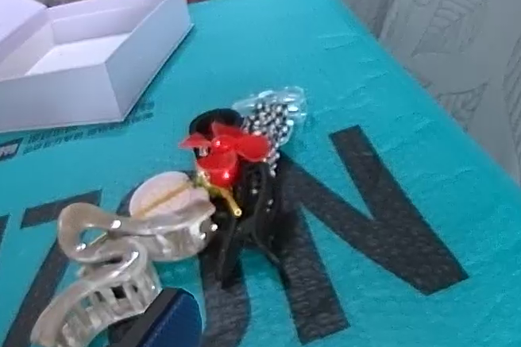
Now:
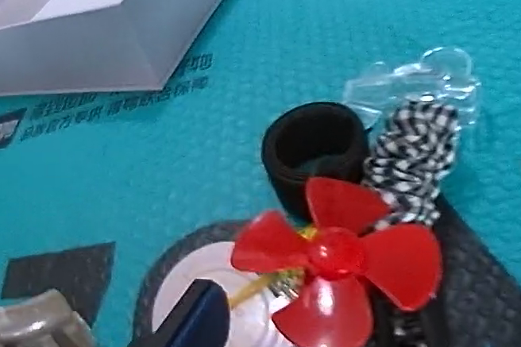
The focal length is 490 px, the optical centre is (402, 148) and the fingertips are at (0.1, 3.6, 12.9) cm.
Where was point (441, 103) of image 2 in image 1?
[280, 101]
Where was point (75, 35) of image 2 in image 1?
[68, 83]
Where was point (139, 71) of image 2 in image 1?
[110, 108]
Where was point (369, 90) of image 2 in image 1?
[245, 105]
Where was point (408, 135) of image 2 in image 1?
[261, 113]
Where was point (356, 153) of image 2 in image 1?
[236, 125]
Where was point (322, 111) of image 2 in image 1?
[218, 114]
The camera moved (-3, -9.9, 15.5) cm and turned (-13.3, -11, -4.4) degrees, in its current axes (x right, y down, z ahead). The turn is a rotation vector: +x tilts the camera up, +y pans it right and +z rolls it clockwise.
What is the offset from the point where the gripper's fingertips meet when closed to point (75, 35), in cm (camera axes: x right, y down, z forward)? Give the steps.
In image 1: (68, 83)
Lens distortion: too large to triangulate
Depth ≈ 22.4 cm
Right of the camera ≈ -18.2 cm
Down from the camera ≈ -6.3 cm
From the fingertips = (right, down, depth) - fingertips = (-18.2, -6.3, 22.4) - (0.1, 3.6, 12.9) = (-18.3, -9.9, 9.5) cm
Would closing now pinch that exact spot? no
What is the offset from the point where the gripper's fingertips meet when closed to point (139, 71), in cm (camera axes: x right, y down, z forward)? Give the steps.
In image 1: (110, 108)
Lens distortion: significant, but it mostly cancels in the depth
Corrected for the turn = (110, 108) rotated by (13.3, 11, 4.4) degrees = (223, -20)
Disparity in y = -20 - 71 = -91 px
Pixels from centre = -20 - 148 = -168 px
Depth = (focal length * move down - pixels from centre * move ahead) / disparity = (490 * (-9.9) - (-168) * 15.5) / (-91) = (-4851 - (-2604)) / (-91) = -2247 / (-91) = 24.7 cm
Right of the camera ≈ -14.9 cm
Down from the camera ≈ -4.3 cm
From the fingertips = (right, down, depth) - fingertips = (-14.9, -4.3, 24.7) - (0.1, 3.6, 12.9) = (-15.0, -7.9, 11.8) cm
Would closing now pinch that exact spot? no
